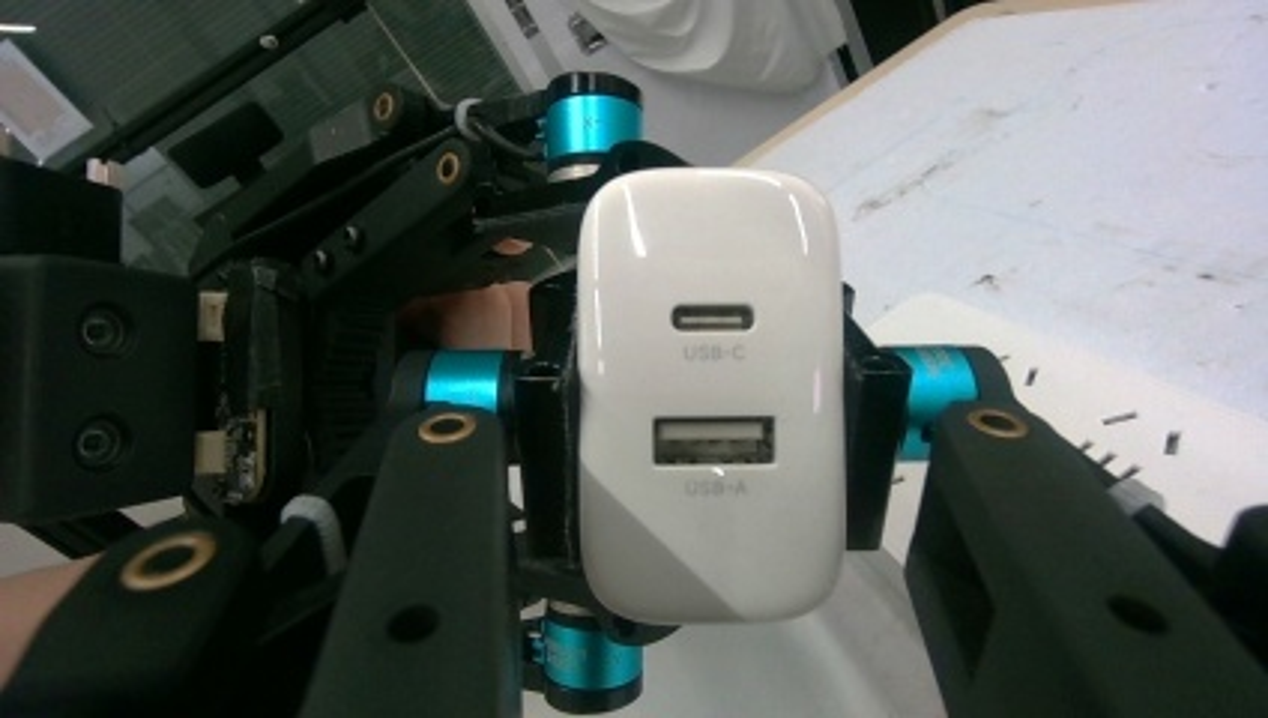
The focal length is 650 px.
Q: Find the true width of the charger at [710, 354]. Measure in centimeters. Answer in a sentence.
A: The estimated width of the charger at [710, 354] is 3.3 cm.
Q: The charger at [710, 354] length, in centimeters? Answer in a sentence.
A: The longest side of the charger at [710, 354] is approximately 5.6 cm.
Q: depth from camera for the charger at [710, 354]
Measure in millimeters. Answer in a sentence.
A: Measured from the camera, the charger at [710, 354] is 80 mm away.
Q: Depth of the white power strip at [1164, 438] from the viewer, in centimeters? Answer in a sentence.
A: The white power strip at [1164, 438] has a depth from the camera of 16.1 cm.
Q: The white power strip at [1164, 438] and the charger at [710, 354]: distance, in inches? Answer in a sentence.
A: The real-world distance between the white power strip at [1164, 438] and the charger at [710, 354] is approximately 5.9 in.
